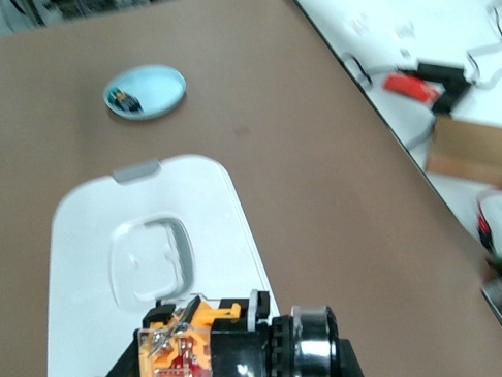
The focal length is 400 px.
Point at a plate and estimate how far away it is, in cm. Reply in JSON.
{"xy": [153, 90], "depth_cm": 92.9}
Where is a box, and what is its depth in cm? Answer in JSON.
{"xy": [483, 153], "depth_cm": 69.5}
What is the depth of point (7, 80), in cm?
100.8
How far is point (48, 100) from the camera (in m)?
0.938
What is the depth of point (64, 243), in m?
0.481
